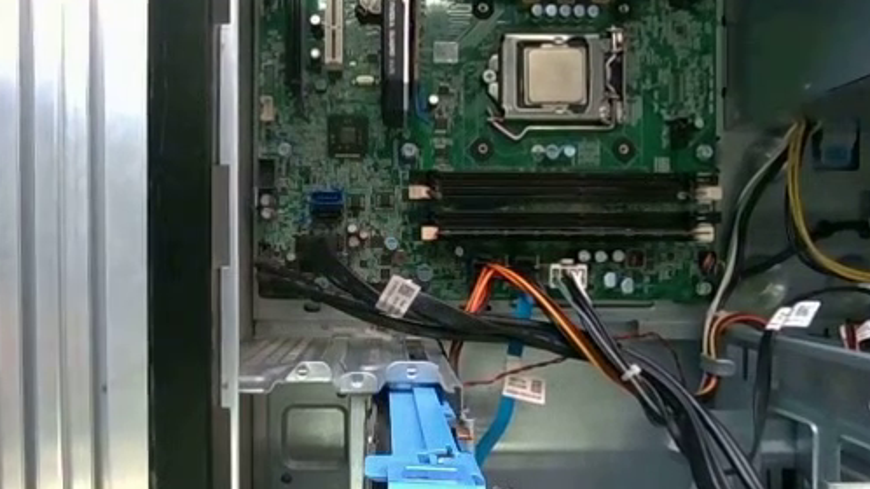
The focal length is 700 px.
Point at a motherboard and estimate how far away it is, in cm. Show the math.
Position in the image: (486, 46)
Opposite edges: (255, 70), (717, 70)
Apparent span = 717 - 255 = 462 px
Actual span ≈ 24.5 cm
Distance from the camera = focal length · actual span / apparent span = 700 · 24.5 / 462 = 37.1 cm
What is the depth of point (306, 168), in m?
0.365
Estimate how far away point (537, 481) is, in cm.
38.7
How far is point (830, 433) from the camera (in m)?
0.272
